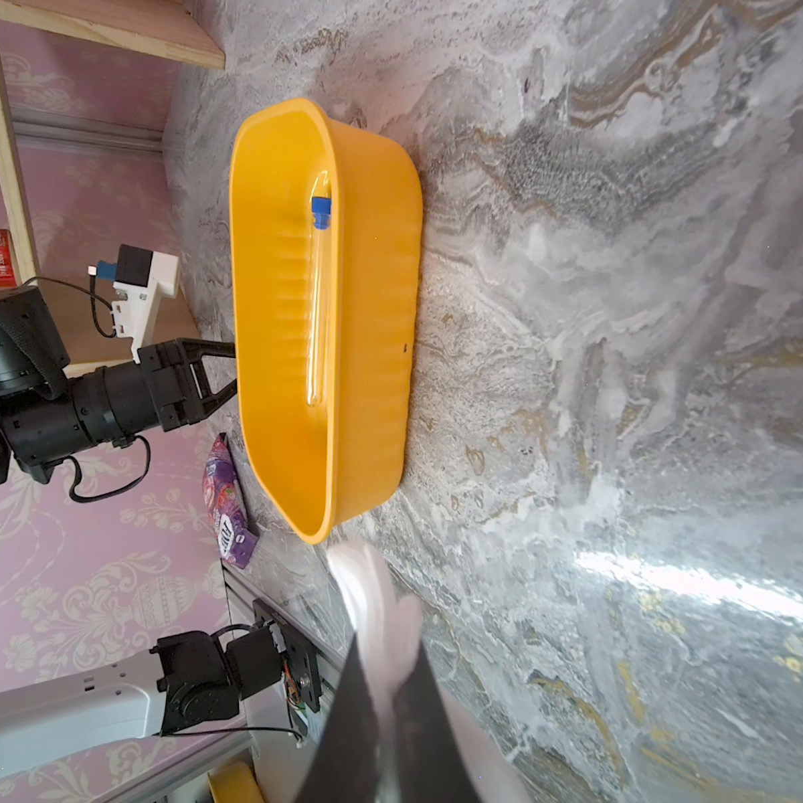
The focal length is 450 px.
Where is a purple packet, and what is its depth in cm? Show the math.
Position in the image: (225, 503)
Opposite edges: (211, 449), (244, 567)
Size in the image = sqrt((244 - 211)^2 + (567 - 449)^2) = 123 px
Actual size: about 17.3 cm
Depth = focal length * actual size / size in the image = 450 * 17.3 / 123 = 63.3 cm
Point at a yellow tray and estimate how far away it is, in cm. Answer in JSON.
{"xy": [345, 427], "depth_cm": 24.9}
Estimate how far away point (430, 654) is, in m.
0.31
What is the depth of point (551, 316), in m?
0.20
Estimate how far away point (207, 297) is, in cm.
67.2
